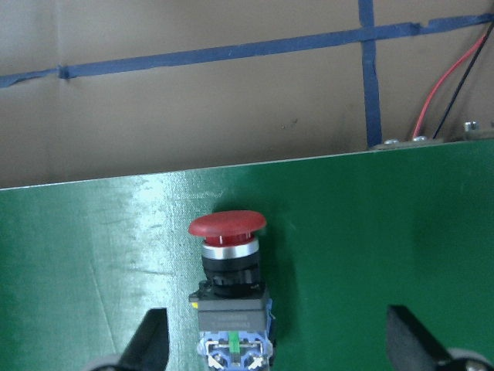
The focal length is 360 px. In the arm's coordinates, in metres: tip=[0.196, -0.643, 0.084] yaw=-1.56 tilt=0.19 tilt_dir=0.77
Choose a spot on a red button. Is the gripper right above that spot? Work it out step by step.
Red button: at (224, 228)
Spot straight below the gripper: (279, 292)
Gap right in the image ≈ -0.026 m
Gap up in the image ≈ 0.037 m
Image right, in the arm's axes = (cos(yaw), sin(yaw)) = (cos(-1.56), sin(-1.56)) = (0.011, -1.000)
Image up, in the arm's axes = (-sin(yaw), cos(yaw)) = (1.000, 0.011)
Move = gap right * image right + gap up * image up = -0.026 * (0.011, -1.000) + 0.037 * (1.000, 0.011) = (0.037, 0.026) m
New position = tip + move = (0.196, -0.643) + (0.037, 0.026) = (0.233, -0.617) m
Distance to move = sqrt(0.037^2 + 0.026^2) = 0.045 m
Lined up (within 0.02 m)? 0.045 >= 0.02, so no
